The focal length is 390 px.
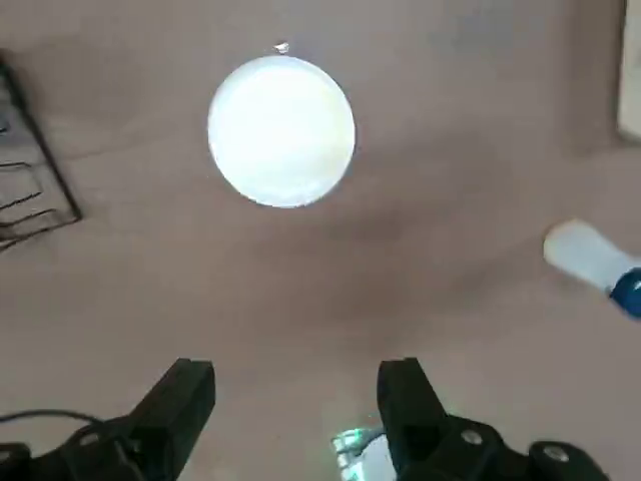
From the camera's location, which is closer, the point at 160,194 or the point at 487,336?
the point at 160,194

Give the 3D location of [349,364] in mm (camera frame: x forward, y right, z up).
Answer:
(638, 42, -197)

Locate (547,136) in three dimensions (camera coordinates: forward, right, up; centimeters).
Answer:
(50.4, 29.4, 14.2)

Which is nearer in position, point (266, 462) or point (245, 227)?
point (245, 227)

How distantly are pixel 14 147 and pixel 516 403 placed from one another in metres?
0.864

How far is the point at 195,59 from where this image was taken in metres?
0.472

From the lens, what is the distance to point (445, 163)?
0.518m

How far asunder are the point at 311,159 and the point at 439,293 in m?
0.278

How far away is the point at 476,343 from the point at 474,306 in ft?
0.232

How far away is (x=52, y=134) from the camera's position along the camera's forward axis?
0.505 m

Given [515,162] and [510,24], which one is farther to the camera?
[515,162]

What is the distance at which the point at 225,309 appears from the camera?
0.601 m

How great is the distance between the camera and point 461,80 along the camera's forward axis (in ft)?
1.574

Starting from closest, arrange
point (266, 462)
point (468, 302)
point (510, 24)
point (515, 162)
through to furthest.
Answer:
point (510, 24) → point (515, 162) → point (468, 302) → point (266, 462)

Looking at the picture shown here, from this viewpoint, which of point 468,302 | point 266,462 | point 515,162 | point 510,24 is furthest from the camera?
point 266,462

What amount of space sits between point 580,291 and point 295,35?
1.801 ft

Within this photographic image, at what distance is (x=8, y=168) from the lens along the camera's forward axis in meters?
0.521

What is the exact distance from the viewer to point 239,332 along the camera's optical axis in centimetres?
61.6

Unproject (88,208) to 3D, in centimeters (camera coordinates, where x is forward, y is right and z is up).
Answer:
(54.2, -33.1, 5.0)

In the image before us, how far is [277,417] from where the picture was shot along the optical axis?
0.681m

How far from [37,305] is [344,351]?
0.487 m

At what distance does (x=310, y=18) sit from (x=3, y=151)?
1.444 ft

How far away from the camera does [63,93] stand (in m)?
0.486
